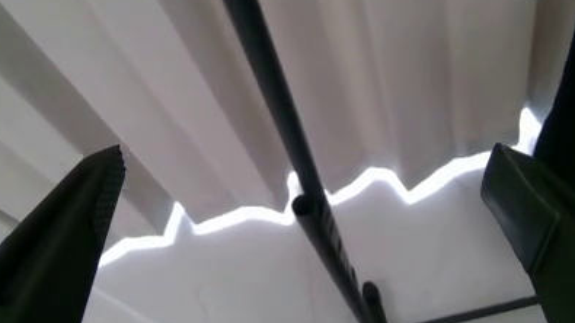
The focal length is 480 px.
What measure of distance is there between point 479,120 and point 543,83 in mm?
149

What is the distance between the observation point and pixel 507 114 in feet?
3.57

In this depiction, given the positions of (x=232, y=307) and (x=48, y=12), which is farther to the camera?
(x=232, y=307)

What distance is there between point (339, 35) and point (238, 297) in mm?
680

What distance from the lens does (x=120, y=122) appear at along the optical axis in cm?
100.4

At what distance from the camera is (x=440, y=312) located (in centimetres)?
105.6

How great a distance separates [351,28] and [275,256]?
603 mm

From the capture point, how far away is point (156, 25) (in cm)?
80.1

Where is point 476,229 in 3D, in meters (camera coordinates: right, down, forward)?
(0.446, 0.161, 1.124)

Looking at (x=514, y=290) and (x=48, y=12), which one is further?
(x=514, y=290)

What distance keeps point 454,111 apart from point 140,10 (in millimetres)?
693

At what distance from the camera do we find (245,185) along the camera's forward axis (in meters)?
1.22

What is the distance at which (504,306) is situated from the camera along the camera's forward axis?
1.03m

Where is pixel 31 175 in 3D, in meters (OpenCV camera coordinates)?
(-0.617, 0.033, 1.095)

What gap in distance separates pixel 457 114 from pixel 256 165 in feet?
1.56

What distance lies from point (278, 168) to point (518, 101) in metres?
0.57

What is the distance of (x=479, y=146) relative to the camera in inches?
46.20

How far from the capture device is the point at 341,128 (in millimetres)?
1136

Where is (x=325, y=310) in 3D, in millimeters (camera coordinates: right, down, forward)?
(88, 354, 1108)

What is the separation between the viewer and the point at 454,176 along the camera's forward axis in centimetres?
118.8
